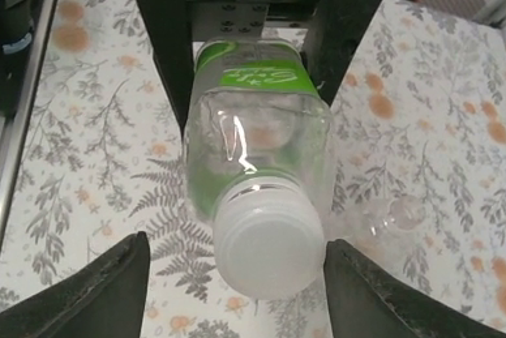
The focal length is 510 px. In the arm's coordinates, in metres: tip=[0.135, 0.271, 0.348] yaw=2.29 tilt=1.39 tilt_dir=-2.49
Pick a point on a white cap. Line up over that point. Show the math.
White cap: pixel (269, 251)
Spot straight below the gripper: (235, 249)
Gap right in the image ≈ 0.009 m
Gap up in the image ≈ -0.002 m
Image right, in the arm's axes = (cos(yaw), sin(yaw)) = (cos(2.29), sin(2.29)) = (-0.659, 0.752)
Image up, in the arm's axes = (-sin(yaw), cos(yaw)) = (-0.752, -0.659)
Move = gap right × image right + gap up × image up = 0.009 × (-0.659, 0.752) + (-0.002) × (-0.752, -0.659) = (-0.004, 0.008) m
Goal = tip + move = (0.135, 0.271) + (-0.004, 0.008) = (0.131, 0.279) m
Length of the move = √((-0.004)² + 0.008²) = 0.009 m
Already lined up (within 0.02 m)? 0.009 < 0.02, so yes
